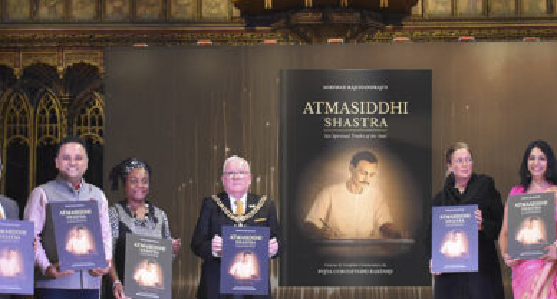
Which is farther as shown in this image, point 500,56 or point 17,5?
point 17,5

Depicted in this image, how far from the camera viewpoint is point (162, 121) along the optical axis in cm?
812

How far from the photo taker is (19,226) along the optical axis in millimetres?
6204

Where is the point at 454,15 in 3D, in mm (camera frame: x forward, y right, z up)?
(10724, 1916, 1463)

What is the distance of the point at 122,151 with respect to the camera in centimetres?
811

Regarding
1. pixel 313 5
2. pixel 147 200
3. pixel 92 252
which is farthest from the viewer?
pixel 313 5

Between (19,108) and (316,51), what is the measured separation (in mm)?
4605

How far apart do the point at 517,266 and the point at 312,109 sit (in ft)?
6.84

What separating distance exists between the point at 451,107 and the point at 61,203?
3.27 m

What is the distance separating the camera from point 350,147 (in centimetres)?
783

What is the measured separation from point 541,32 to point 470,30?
78cm

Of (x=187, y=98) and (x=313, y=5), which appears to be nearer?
(x=187, y=98)

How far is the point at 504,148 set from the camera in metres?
8.00

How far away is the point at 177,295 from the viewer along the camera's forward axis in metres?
7.92

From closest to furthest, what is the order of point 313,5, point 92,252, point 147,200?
1. point 92,252
2. point 147,200
3. point 313,5

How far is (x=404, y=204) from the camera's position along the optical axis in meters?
7.77

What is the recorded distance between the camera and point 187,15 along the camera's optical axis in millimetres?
10848

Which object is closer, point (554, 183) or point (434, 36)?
point (554, 183)

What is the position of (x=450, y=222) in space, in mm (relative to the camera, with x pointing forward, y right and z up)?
(6810, 1186, -502)

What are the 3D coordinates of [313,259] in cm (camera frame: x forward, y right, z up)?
(777, 28, -86)

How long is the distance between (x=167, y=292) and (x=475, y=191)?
2265 millimetres

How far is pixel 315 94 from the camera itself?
7.92m

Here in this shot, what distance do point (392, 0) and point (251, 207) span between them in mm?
4117
